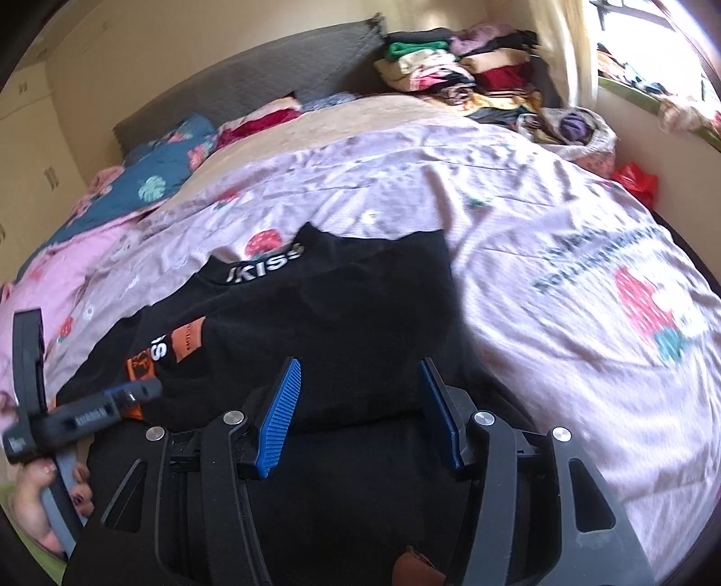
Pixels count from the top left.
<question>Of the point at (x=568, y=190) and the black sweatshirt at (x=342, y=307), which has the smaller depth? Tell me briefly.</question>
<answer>The black sweatshirt at (x=342, y=307).</answer>
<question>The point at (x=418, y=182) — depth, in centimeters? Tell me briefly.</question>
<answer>Somewhere near 37.5cm.</answer>
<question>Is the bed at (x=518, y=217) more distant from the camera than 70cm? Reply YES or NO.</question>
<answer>NO.</answer>
